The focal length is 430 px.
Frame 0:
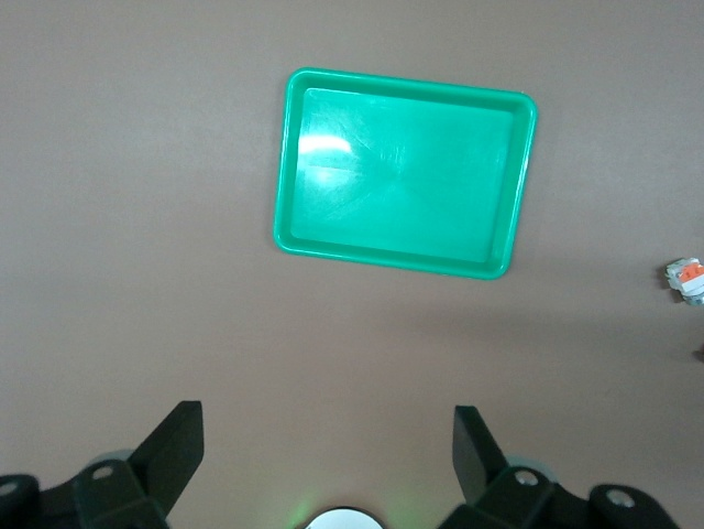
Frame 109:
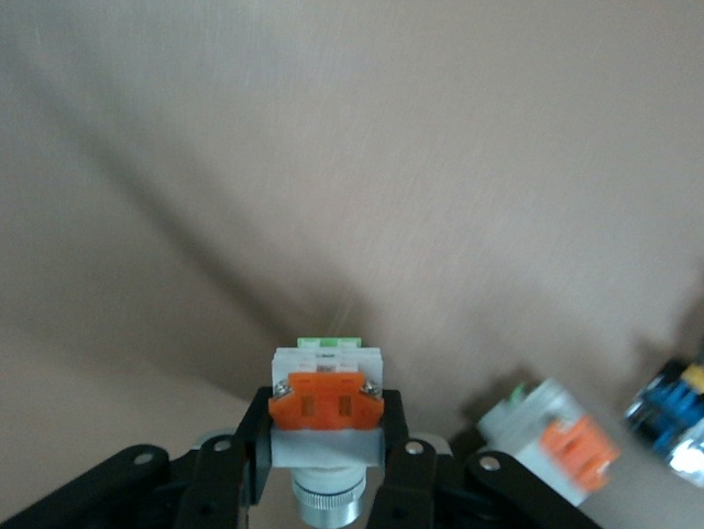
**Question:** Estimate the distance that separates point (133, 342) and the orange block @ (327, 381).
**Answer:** 8.4 centimeters

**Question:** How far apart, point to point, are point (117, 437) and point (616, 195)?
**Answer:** 22.3 centimeters

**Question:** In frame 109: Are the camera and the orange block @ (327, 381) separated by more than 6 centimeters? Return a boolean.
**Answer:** True

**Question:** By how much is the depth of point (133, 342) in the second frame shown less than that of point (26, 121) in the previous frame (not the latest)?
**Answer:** 46.1 centimeters

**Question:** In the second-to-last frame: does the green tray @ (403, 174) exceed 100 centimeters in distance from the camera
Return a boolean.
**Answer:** False

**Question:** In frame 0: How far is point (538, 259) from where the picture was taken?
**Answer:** 62.1 centimeters

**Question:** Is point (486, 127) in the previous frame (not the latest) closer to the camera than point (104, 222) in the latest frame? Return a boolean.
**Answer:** False

